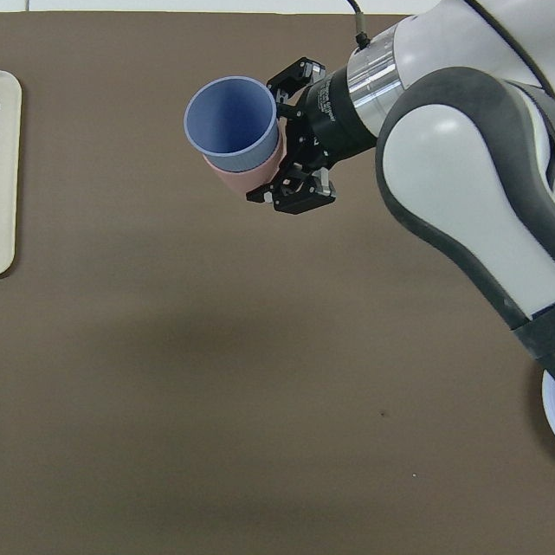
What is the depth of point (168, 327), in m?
0.849
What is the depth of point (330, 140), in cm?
50.9
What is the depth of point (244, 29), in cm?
89.9
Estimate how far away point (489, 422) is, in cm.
83.7
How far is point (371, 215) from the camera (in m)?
0.871
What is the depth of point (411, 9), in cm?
90.9
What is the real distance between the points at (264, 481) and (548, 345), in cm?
58.3
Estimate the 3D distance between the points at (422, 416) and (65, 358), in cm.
51.3
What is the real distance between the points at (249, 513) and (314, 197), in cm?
49.5
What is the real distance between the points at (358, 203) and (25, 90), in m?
0.524
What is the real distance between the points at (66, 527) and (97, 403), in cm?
17.1
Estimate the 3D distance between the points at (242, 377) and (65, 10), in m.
0.611
